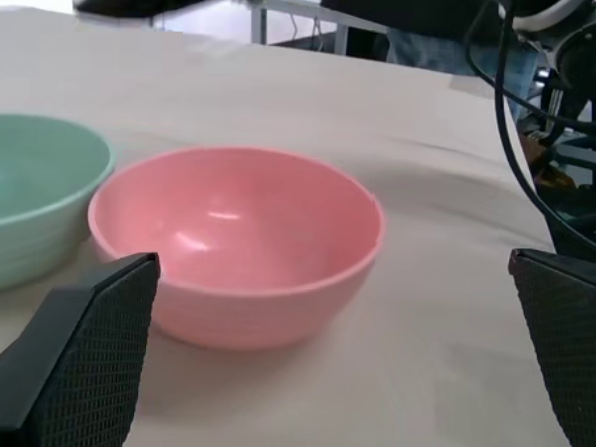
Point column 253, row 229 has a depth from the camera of 12.0 inches.
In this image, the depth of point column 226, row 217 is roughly 12.2 inches.
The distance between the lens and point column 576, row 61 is 12.9 inches.
